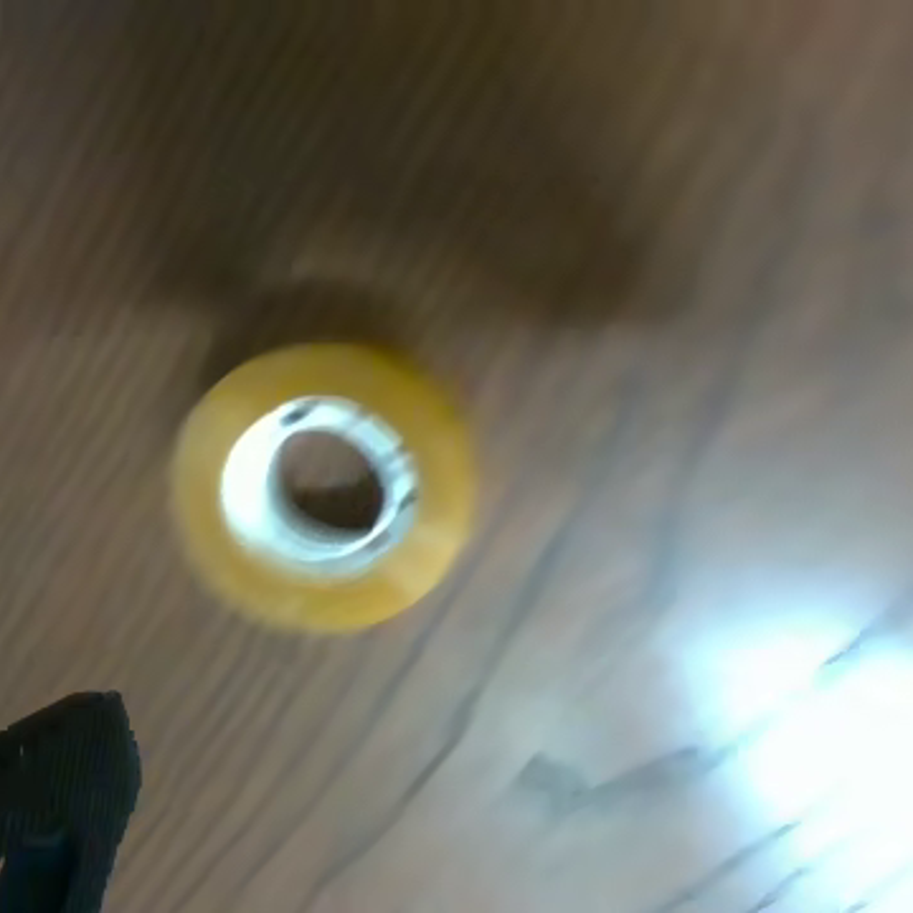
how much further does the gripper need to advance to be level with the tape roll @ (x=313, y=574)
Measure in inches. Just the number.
2.5
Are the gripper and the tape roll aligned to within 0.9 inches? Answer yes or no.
no
